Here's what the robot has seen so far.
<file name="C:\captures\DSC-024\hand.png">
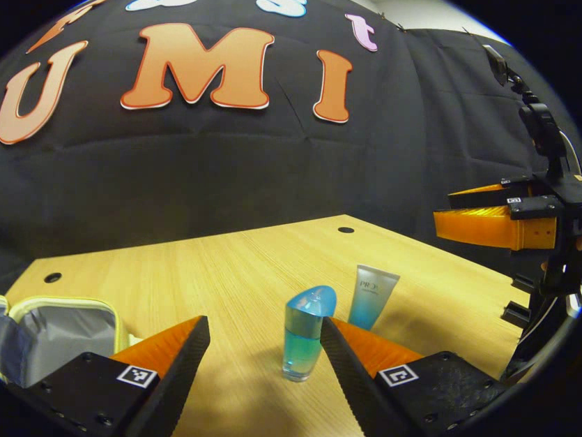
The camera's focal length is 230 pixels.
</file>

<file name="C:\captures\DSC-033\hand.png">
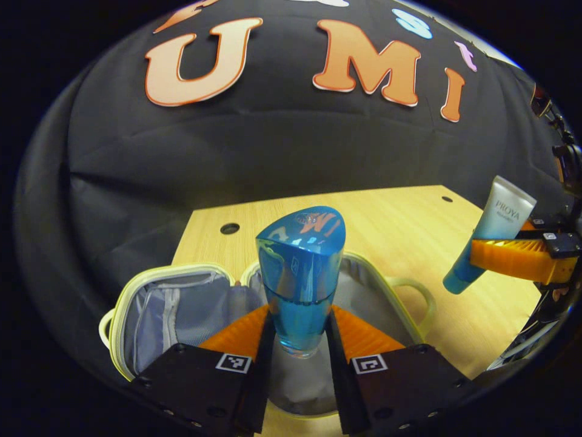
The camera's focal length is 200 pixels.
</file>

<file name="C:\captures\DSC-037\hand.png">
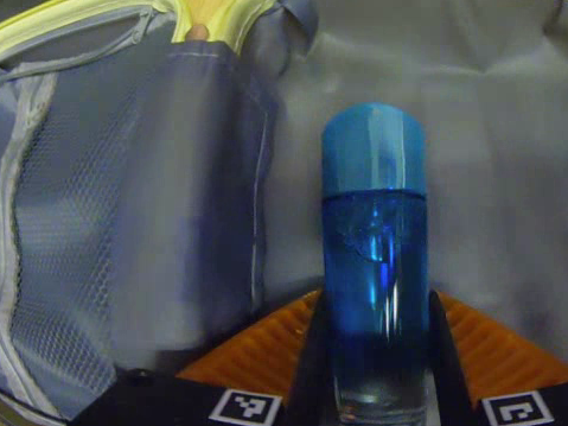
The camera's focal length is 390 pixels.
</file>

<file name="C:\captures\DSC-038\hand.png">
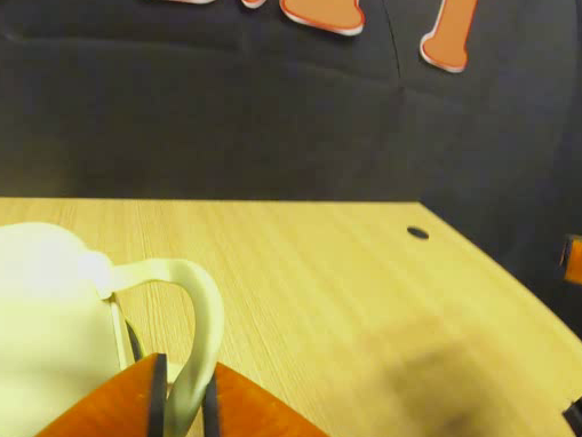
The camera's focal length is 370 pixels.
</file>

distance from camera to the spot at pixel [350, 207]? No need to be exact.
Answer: 34 inches
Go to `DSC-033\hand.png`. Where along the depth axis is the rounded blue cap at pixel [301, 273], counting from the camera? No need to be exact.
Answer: 3 inches
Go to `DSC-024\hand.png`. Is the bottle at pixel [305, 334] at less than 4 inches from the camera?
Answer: nope
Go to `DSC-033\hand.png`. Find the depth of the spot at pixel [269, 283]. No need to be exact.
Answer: 4 inches
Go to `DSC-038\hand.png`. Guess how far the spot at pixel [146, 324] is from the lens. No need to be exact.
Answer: 17 inches
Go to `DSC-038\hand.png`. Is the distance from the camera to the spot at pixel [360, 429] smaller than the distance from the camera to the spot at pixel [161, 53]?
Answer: yep
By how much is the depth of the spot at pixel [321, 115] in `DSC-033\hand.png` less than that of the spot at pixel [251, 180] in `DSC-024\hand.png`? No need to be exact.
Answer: 6 inches
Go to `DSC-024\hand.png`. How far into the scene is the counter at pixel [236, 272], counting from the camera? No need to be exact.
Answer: 19 inches
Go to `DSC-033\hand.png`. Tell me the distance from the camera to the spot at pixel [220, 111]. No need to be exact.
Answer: 17 inches
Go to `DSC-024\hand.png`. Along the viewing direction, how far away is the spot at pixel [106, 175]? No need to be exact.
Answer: 16 inches
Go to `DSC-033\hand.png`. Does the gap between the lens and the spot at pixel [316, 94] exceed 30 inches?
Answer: nope
